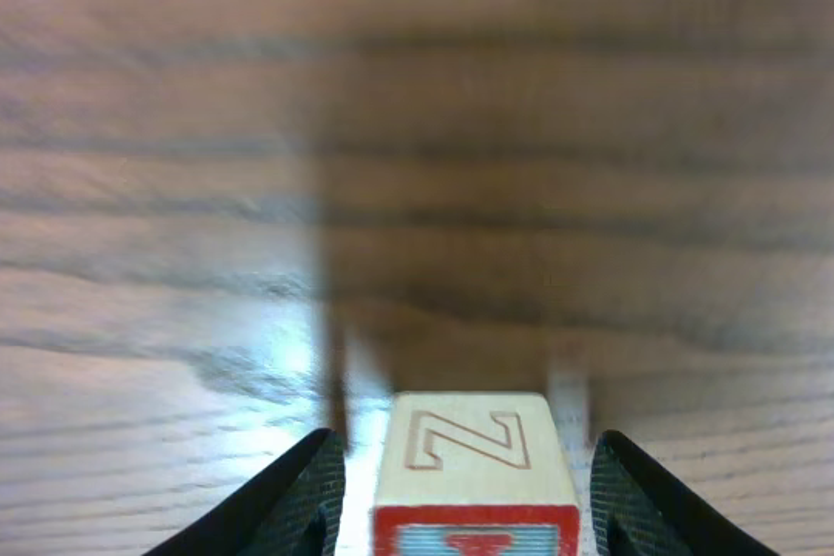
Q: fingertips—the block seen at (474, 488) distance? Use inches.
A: 1.0 in
